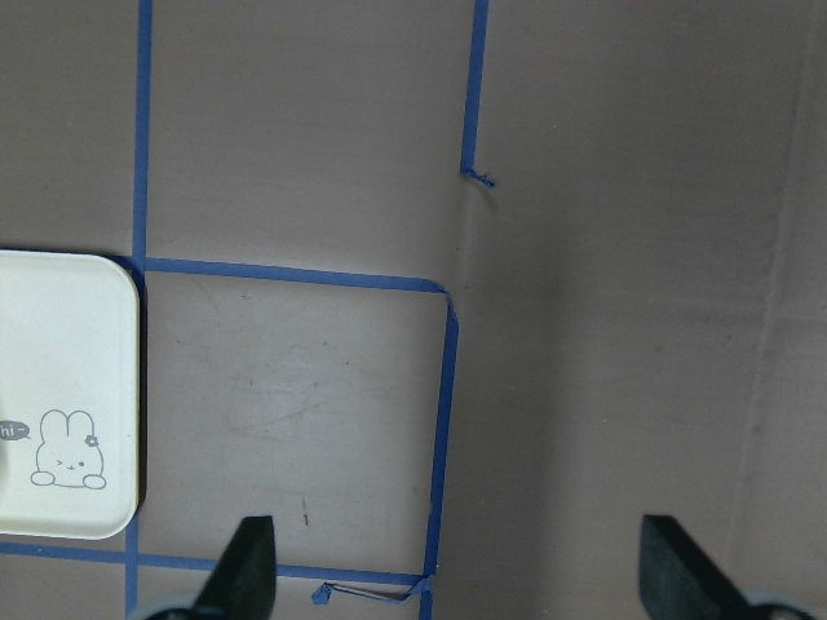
Prompt: How far forward, along the gripper's axis, is the small rabbit drawing at column 70, row 459 from the tips of the jaws (inches)? Roughly is fine.
Response: 12

Prompt: Please say if the small rabbit drawing at column 70, row 459 is on the left or right of the tool.
Response: left

